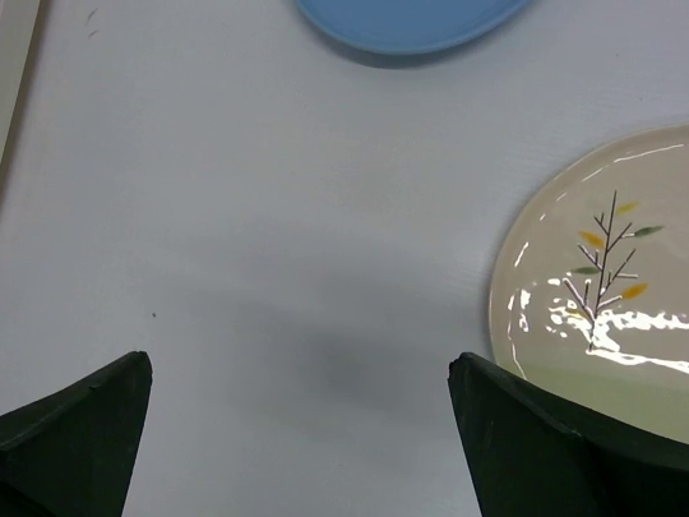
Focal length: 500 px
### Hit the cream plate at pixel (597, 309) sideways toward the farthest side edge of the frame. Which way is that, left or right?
Left

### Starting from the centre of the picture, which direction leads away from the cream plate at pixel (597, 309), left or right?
Left

